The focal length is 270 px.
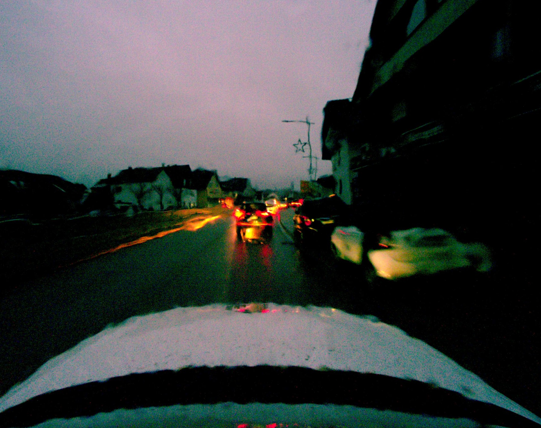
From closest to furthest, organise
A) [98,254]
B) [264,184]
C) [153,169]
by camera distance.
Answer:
1. [98,254]
2. [264,184]
3. [153,169]

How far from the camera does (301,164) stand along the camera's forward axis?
117 feet

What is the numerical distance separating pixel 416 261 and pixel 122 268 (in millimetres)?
6072

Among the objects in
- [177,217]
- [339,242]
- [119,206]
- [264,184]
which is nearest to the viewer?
[339,242]

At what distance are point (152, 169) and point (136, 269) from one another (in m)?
55.7

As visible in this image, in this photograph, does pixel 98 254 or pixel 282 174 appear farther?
pixel 282 174

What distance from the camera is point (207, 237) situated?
38.8ft

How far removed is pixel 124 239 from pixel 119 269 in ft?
16.8

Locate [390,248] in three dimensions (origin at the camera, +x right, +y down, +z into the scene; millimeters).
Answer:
(1823, 515, 4380)

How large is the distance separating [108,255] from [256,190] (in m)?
6.87

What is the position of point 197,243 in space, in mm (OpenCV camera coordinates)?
(-2914, 1148, 10398)

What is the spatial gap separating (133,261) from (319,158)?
30.9m

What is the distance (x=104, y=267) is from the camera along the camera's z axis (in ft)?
20.6

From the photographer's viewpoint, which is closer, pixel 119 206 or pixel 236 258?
pixel 236 258

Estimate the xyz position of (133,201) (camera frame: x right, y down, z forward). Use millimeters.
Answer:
(-28128, -2643, 51920)

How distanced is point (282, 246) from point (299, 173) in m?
27.3

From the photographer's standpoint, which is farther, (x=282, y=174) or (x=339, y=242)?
(x=282, y=174)

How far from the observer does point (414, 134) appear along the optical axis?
8810 millimetres

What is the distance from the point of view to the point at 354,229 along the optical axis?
5174 millimetres

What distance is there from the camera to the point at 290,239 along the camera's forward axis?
447 inches

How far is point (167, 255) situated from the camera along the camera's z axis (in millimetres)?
8047

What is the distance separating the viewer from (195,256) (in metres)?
7.65

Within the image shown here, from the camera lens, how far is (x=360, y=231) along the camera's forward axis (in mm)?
4908
